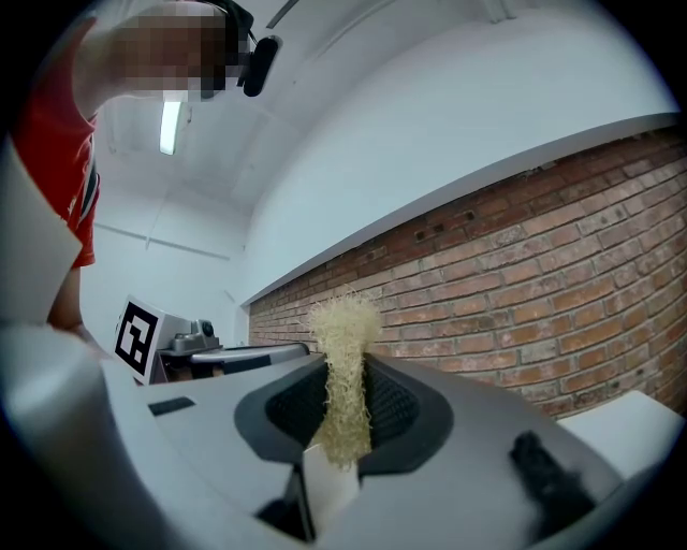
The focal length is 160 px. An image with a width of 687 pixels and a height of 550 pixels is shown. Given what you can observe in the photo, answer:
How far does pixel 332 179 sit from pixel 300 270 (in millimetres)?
595

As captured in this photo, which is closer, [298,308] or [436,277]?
[436,277]

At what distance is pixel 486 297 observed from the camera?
15.68 inches

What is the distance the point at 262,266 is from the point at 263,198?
1547mm

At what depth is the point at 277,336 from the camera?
1.338 meters

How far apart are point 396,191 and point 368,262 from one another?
0.339 meters

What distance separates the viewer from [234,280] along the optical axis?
2.221 meters

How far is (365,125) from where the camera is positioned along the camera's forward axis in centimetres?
78.7

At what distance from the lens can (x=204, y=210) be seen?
212.2 cm

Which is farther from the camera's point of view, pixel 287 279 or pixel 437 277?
pixel 287 279

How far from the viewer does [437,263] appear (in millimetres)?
532

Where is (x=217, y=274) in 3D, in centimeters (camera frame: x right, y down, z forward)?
(-191.2, -0.3, 206.4)

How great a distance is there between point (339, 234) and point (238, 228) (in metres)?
2.642

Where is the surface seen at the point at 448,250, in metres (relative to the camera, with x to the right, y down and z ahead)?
(0.362, -0.084, 0.511)

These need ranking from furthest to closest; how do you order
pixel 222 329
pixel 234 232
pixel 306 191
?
pixel 234 232 → pixel 222 329 → pixel 306 191

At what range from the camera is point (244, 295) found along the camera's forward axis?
1.908 metres

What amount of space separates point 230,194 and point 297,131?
5.533ft

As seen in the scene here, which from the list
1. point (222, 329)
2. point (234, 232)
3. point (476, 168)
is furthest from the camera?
point (234, 232)

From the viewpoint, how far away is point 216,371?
105 mm

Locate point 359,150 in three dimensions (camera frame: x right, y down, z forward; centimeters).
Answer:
(7.7, -68.5, 76.9)

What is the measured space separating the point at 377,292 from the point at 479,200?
538 millimetres

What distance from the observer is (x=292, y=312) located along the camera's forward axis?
3.947ft

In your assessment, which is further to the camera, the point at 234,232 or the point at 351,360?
the point at 234,232
